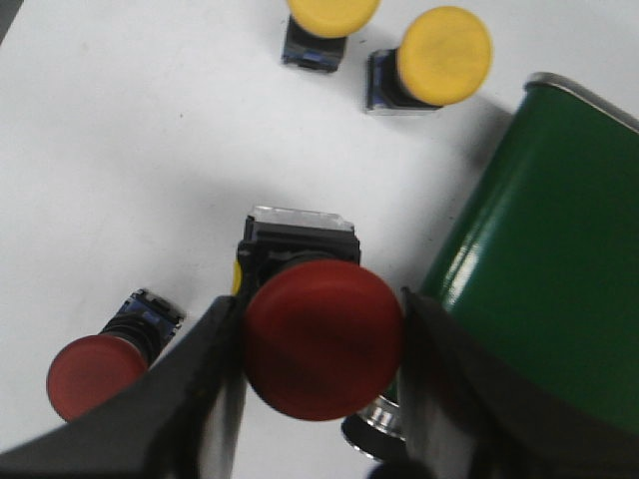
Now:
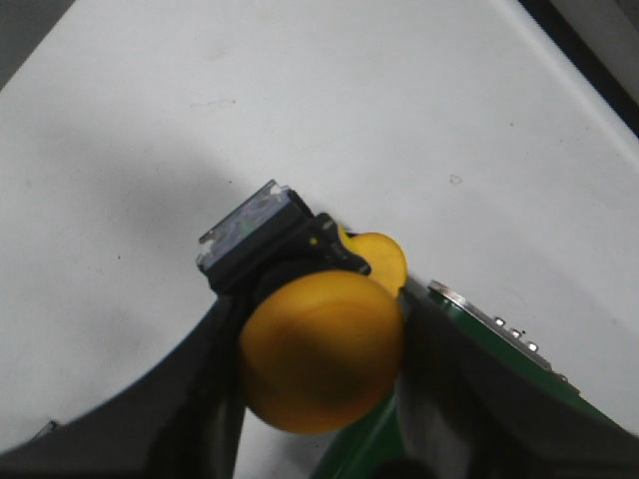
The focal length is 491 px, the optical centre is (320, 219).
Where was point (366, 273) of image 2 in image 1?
moved
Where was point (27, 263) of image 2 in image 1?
[100, 133]
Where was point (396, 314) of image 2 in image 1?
on the gripper
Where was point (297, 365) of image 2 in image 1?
moved
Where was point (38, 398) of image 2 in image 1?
[131, 268]
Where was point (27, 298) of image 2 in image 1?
[105, 168]
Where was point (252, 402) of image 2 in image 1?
on the gripper
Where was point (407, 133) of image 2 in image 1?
out of view
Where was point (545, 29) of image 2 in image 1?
out of view
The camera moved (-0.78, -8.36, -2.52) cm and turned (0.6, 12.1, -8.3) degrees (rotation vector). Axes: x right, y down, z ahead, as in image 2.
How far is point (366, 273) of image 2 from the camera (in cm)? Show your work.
In image 1: it moved, so can't triangulate
Depth by eye: about 14.2 cm
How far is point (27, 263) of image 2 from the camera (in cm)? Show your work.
In image 1: (100, 133)
Lens distortion: small
Corrected for the turn = (100, 133) rotated by (-0.6, -12.1, 8.3) degrees = (-21, 85)
Parallax in y = 85 - 263 = -178 px
Pixels from centre = 85 - 219 = -134 px
Depth = (focal length * move down - pixels from centre * move ahead) / parallax = (491 * (-8.36) - (-134) * (-2.52)) / (-178) = (-4104.76 - 337.68) / (-178) = -4442.44 / (-178) = 25.0 cm
